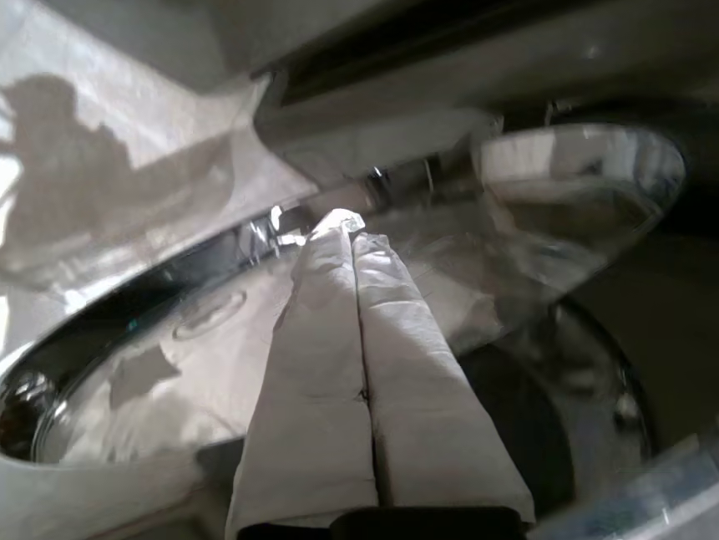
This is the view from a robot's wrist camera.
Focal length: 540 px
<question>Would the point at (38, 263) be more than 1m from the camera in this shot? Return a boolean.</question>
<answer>False</answer>
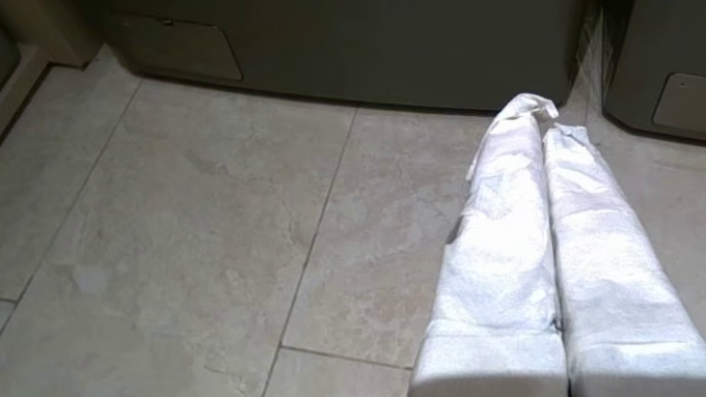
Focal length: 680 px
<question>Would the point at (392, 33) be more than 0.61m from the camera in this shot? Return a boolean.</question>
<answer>True</answer>
